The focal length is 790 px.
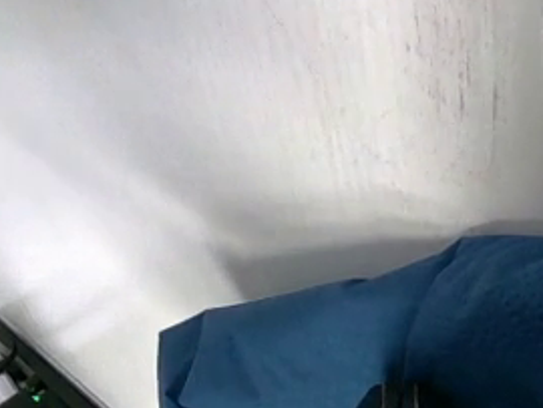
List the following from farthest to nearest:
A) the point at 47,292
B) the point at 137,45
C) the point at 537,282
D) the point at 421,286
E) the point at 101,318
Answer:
1. the point at 47,292
2. the point at 101,318
3. the point at 137,45
4. the point at 421,286
5. the point at 537,282

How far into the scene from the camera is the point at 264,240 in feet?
0.62

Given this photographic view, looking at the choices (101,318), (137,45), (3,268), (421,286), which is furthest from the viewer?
(3,268)

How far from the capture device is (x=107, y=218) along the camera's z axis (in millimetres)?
267

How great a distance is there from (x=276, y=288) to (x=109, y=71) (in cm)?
6.6

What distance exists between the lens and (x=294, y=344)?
159 millimetres

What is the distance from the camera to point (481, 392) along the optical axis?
11.3 centimetres

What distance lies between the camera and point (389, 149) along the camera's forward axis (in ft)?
0.44

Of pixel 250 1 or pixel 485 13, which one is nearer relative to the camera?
pixel 485 13

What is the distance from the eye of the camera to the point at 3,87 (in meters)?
0.27

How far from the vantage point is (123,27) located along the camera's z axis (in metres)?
0.18

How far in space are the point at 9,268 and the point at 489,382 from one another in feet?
1.22

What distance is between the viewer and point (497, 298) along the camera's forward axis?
4.23 inches

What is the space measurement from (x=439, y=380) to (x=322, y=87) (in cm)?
5.4

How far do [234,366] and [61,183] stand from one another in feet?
0.43

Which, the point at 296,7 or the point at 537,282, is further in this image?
the point at 296,7

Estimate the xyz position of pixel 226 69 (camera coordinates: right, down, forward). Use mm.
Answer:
(-8, -26, 161)

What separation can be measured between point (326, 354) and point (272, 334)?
0.75 inches

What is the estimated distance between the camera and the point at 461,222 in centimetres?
12.9

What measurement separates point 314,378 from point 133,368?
0.22 meters

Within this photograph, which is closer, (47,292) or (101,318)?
(101,318)

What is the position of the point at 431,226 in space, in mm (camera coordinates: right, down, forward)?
(28, 4, 136)

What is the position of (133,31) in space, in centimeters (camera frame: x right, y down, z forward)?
(-2.9, -3.6, 18.2)
